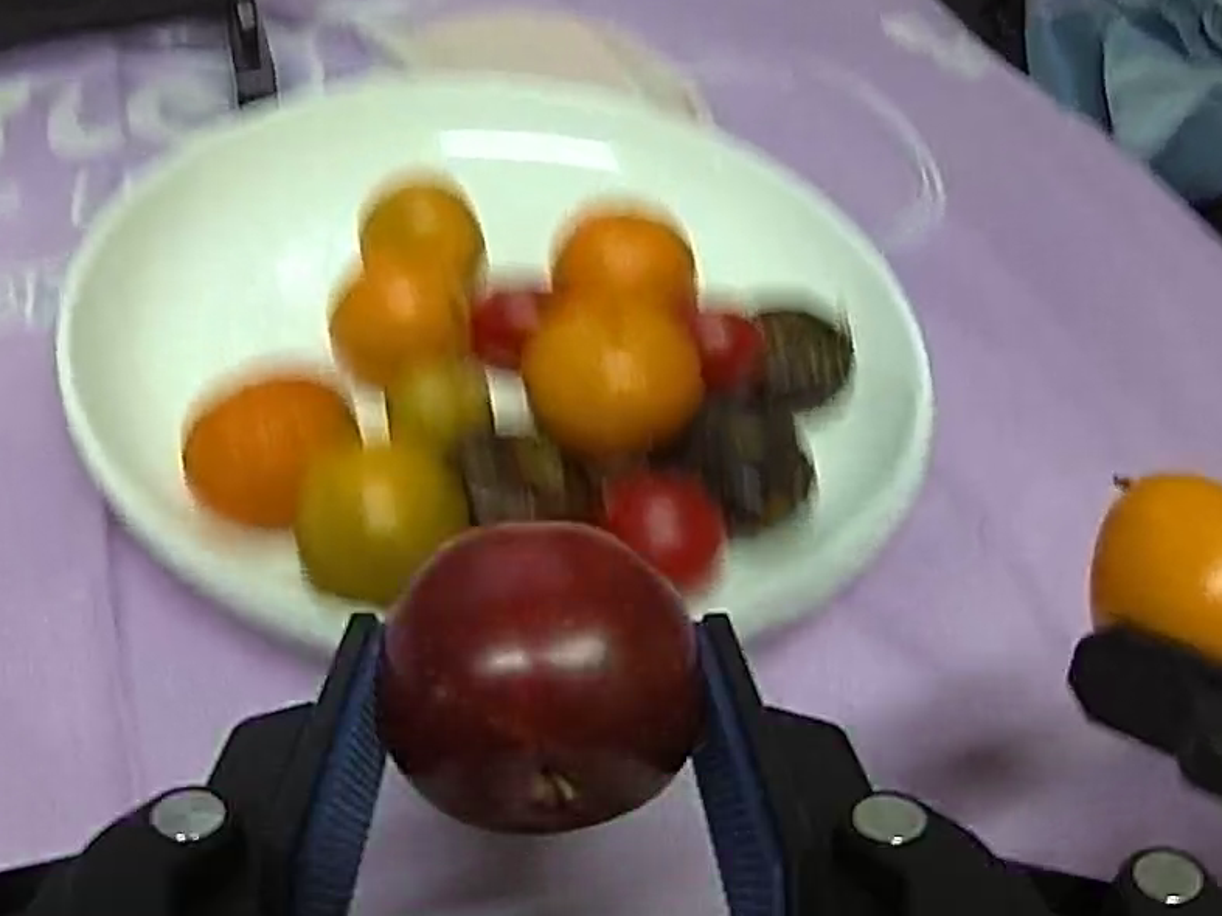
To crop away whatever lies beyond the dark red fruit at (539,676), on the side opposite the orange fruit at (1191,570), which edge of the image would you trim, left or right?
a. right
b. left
b. left
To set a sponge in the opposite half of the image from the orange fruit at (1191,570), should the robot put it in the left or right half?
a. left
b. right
a. left
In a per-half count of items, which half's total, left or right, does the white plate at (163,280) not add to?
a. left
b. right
b. right
